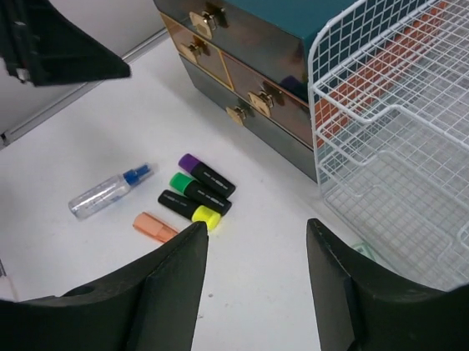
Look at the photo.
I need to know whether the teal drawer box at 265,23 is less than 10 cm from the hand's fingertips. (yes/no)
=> No.
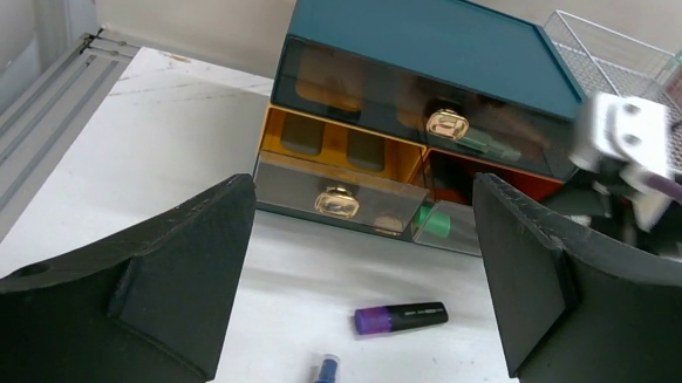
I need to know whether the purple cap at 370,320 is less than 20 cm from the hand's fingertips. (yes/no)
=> No.
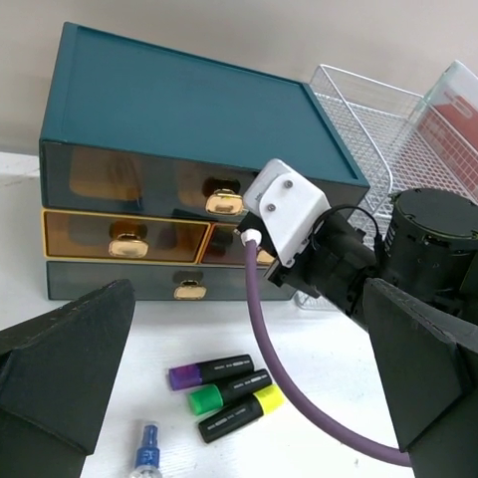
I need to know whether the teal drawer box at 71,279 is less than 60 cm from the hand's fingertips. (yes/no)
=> Yes.
